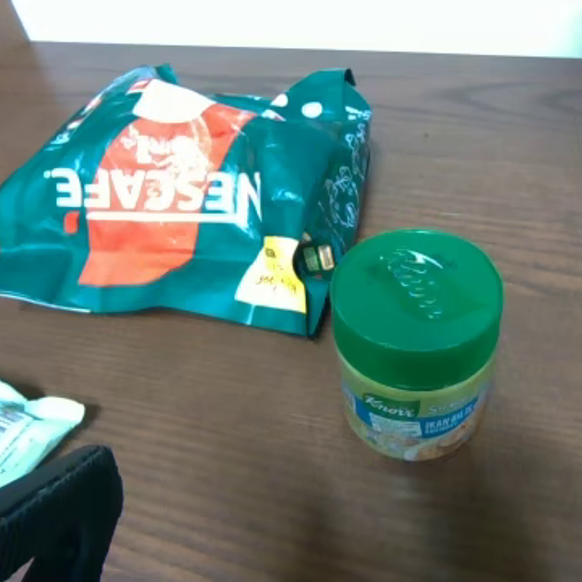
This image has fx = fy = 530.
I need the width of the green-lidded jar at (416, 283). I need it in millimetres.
59
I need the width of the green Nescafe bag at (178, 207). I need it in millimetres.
124
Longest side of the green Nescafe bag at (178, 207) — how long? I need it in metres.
0.197
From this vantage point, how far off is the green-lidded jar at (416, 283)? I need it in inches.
7.8
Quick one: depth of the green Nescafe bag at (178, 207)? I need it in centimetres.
29.1
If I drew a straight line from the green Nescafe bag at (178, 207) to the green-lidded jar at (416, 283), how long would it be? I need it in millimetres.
160
